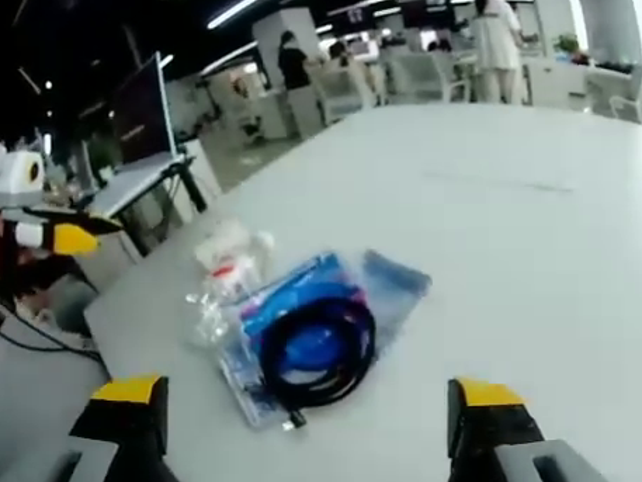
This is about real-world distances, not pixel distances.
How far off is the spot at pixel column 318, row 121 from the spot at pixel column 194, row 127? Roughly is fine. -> Roughly 2.3 m
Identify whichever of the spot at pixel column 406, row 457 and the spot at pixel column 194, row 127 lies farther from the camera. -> The spot at pixel column 194, row 127
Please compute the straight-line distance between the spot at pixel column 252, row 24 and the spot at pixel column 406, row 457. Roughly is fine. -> Roughly 5.2 m
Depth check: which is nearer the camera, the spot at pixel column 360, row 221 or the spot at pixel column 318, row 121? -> The spot at pixel column 360, row 221
